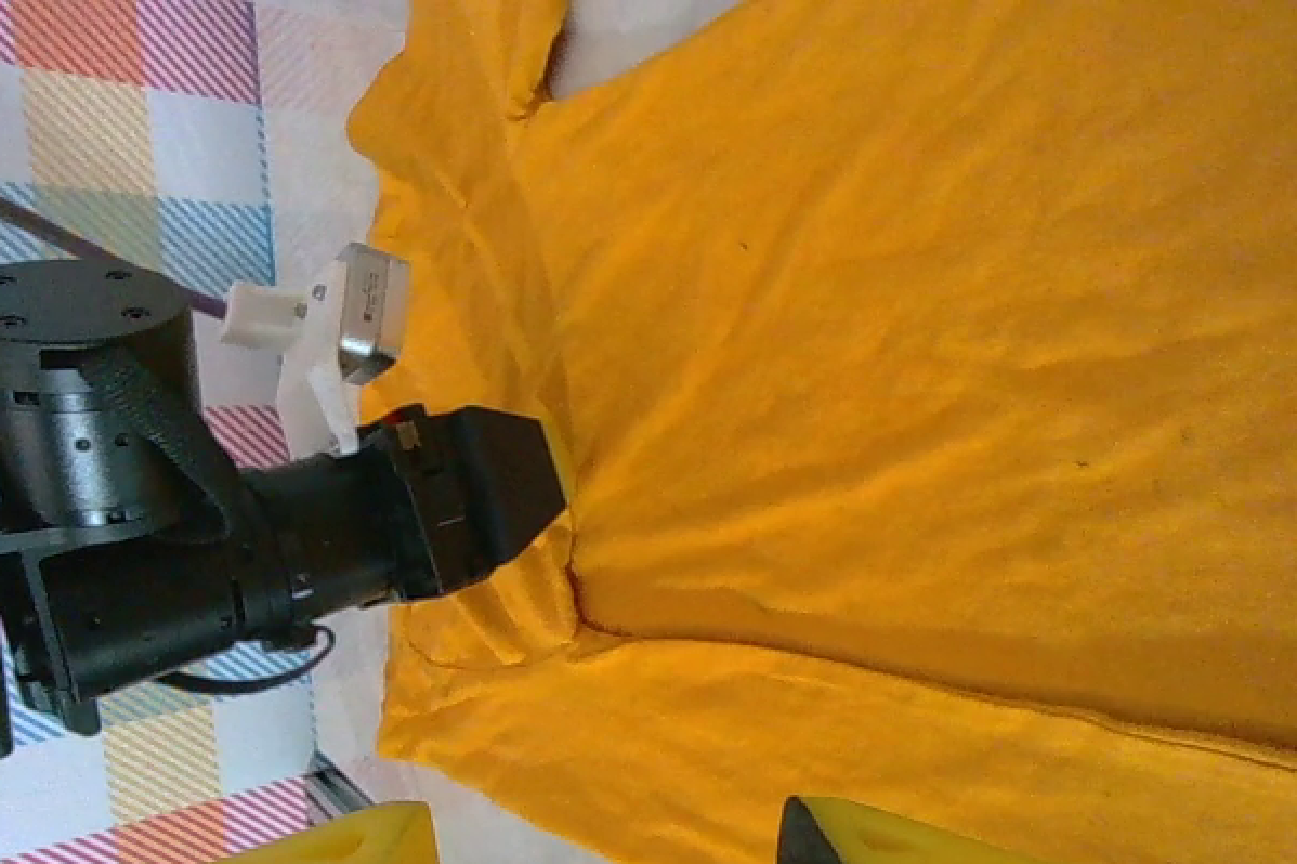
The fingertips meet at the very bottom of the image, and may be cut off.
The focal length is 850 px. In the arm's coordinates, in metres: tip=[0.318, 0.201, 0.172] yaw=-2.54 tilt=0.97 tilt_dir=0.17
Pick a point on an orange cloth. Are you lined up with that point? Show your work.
Orange cloth: at (891, 308)
Where the gripper would land if it went straight down: (1179, 627)
Gap right in the image ≈ -0.073 m
Gap up in the image ≈ 0.077 m
Image right, in the arm's axes = (cos(yaw), sin(yaw)) = (cos(-2.54), sin(-2.54)) = (-0.824, -0.566)
Image up, in the arm's axes = (-sin(yaw), cos(yaw)) = (0.566, -0.824)
Move = gap right × image right + gap up × image up = -0.073 × (-0.824, -0.566) + 0.077 × (0.566, -0.824) = (0.104, -0.022) m
Goal = tip + move = (0.318, 0.201) + (0.104, -0.022) = (0.422, 0.179) m
Distance to move = √(0.104² + (-0.022)²) = 0.106 m
Lined up (within 0.02 m)? 0.106 ≥ 0.02, so no
